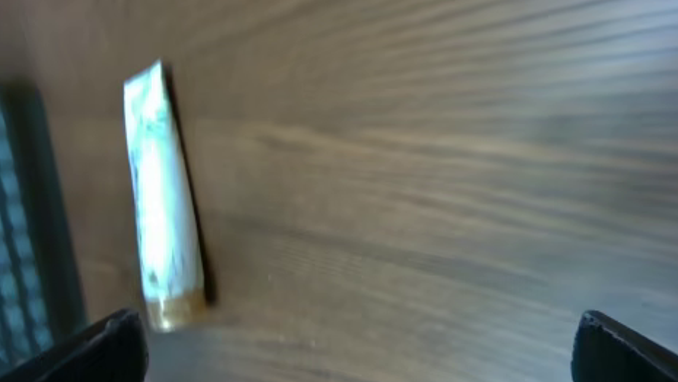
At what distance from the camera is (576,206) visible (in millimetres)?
222

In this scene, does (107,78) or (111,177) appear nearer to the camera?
(107,78)

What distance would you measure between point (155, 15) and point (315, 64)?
0.180 m

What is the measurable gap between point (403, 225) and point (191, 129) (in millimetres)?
207

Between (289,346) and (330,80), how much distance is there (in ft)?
0.684

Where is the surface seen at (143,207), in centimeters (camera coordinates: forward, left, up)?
(39.8, 16.1, -1.3)

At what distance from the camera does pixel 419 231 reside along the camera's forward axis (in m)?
0.280

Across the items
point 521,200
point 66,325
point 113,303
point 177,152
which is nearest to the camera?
point 521,200

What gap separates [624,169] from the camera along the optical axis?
20.6cm

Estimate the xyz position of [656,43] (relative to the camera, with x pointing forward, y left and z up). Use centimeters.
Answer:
(18.7, -13.3, 6.2)

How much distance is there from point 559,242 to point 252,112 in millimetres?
222

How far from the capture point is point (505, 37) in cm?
22.5

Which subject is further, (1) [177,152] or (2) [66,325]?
(2) [66,325]

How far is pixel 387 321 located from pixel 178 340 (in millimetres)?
261

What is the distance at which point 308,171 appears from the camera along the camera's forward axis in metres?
0.324

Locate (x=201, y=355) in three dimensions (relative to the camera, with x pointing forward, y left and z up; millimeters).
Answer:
(458, 128, -153)

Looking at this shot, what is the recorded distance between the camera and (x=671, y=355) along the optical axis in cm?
7.2

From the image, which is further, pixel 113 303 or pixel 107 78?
pixel 113 303

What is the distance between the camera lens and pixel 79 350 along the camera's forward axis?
7.7 centimetres

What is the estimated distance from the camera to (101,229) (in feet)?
1.754

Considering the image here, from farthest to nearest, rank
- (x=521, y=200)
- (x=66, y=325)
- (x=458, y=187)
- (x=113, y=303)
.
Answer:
1. (x=66, y=325)
2. (x=113, y=303)
3. (x=458, y=187)
4. (x=521, y=200)

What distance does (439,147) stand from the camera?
260 millimetres

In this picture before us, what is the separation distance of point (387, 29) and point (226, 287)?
0.259m
